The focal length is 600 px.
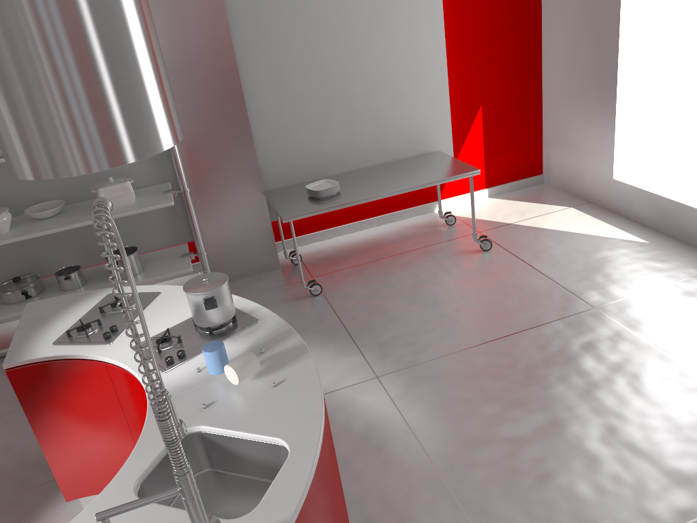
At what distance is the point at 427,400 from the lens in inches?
129

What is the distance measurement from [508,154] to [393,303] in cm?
235

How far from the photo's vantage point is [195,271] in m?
5.26

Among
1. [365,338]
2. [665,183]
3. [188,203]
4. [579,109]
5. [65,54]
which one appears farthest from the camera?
[579,109]

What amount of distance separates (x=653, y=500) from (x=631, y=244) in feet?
8.26

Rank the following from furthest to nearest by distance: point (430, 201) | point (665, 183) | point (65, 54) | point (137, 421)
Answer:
1. point (430, 201)
2. point (665, 183)
3. point (137, 421)
4. point (65, 54)

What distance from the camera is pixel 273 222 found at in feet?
17.5

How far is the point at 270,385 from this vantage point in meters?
2.12

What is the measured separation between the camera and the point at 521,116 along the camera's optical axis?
5703 millimetres

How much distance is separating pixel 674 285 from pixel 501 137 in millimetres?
2305

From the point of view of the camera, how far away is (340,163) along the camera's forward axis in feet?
16.4

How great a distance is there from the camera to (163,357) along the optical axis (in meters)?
2.38

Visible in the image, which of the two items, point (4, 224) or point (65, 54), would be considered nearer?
point (65, 54)

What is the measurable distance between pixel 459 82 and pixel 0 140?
13.5ft

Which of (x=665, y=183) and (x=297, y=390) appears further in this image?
(x=665, y=183)

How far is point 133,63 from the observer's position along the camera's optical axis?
6.76 ft

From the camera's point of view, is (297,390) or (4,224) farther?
(4,224)

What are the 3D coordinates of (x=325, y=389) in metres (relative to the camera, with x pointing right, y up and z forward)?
(-0.13, -0.74, 3.50)

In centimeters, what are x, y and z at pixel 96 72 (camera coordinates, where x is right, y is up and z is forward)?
(-82, 62, 197)

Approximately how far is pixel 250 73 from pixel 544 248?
2.63m

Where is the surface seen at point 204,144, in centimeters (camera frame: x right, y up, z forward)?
(-108, 88, 454)

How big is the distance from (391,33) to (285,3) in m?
0.86

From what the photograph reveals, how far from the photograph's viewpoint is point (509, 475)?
8.97 ft
